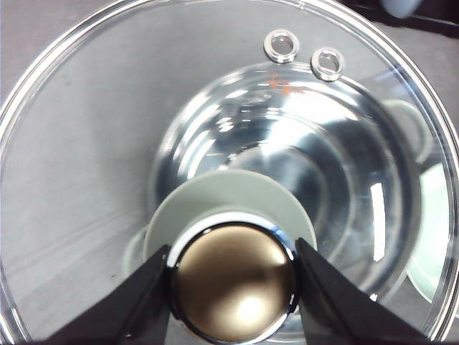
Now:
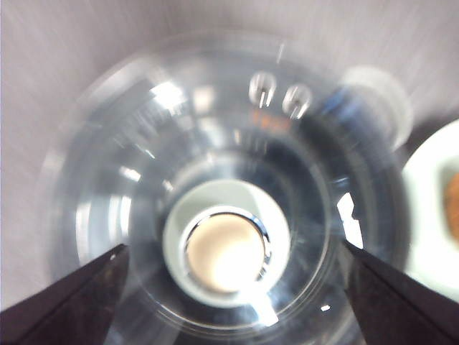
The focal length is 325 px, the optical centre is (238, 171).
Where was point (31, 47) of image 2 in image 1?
[127, 28]
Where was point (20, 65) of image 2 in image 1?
[114, 41]
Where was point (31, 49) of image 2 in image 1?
[127, 31]
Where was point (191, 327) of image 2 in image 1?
hidden
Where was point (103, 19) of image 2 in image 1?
[192, 20]
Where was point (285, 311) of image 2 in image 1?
hidden
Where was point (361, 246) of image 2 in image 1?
[385, 228]
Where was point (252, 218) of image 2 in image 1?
moved
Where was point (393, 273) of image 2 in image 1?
on the gripper
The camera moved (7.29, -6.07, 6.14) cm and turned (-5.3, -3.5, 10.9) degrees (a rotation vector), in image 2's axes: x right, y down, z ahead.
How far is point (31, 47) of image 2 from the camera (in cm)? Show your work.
Same point in image 1: (127, 28)
Lens distortion: small
Corrected for the turn = (127, 28) rotated by (5.3, 3.5, -10.9) degrees = (116, 17)
Disparity in x = 116 - 31 = 85 px
Pixels from centre = 116 - 238 = -122 px
Depth = (focal length * move right - pixels from centre * move ahead) / disparity = (325 * 7.29 - (-122) * 6.14) / 85 = (2369.25 - (-749.08)) / 85 = 3118.33 / 85 = 36.7 cm
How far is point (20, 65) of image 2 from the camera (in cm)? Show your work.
Same point in image 1: (114, 41)
Lens distortion: small
Corrected for the turn = (114, 41) rotated by (5.3, 3.5, -10.9) degrees = (107, 33)
Disparity in x = 107 - 20 = 87 px
Pixels from centre = 107 - 238 = -131 px
Depth = (focal length * move right - pixels from centre * move ahead) / disparity = (325 * 7.29 - (-131) * 6.14) / 87 = (2369.25 - (-804.34)) / 87 = 3173.59 / 87 = 36.5 cm
